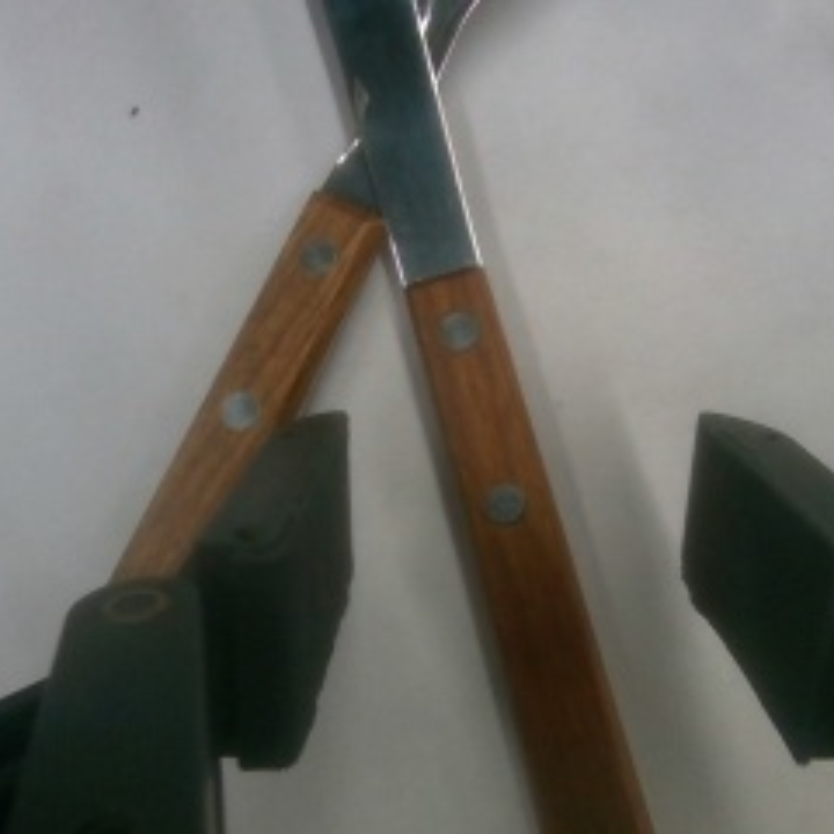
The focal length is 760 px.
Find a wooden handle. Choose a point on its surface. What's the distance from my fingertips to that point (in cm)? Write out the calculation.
Where the fingertips would meet: pixel (510, 461), depth ≈ 11.2 cm
Wooden handle: pixel (578, 755), depth ≈ 11.0 cm
Ahead = object depth - fingertip depth = 11.0 - 11.2 = -0.2 cm
Right of the fingertips ≈ 1.0 cm
Down from the fingertips ≈ 4.3 cm
Total distance = √(ahead² + right² + down²) = √((-0.2)² + 1.0² + 4.3²) = 4.4 cm
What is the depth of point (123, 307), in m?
0.13
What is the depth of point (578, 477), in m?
0.12
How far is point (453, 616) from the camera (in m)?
0.12
